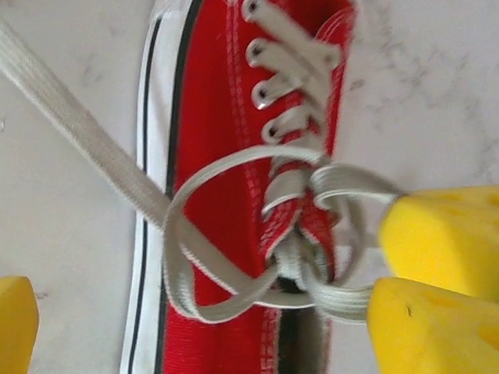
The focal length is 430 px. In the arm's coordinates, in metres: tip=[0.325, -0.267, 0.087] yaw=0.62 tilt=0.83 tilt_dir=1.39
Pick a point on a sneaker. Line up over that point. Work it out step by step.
Sneaker: pixel (254, 13)
Spot straight below the gripper: (73, 249)
Offset right in the image ≈ 0.051 m
Offset up in the image ≈ 0.087 m
Image right, in the arm's axes = (cos(yaw), sin(yaw)) = (cos(0.62), sin(0.62)) = (0.814, 0.581)
Image up, in the arm's axes = (-sin(yaw), cos(yaw)) = (-0.581, 0.814)
Move = offset right · image right + offset up · image up = 0.051 · (0.814, 0.581) + 0.087 · (-0.581, 0.814) = (-0.009, 0.100) m
Goal = tip + move = (0.325, -0.267) + (-0.009, 0.100) = (0.316, -0.167) m
Distance to move = √((-0.009)² + 0.100²) = 0.100 m
Already lined up (within 0.02 m)? 0.100 ≥ 0.02, so no
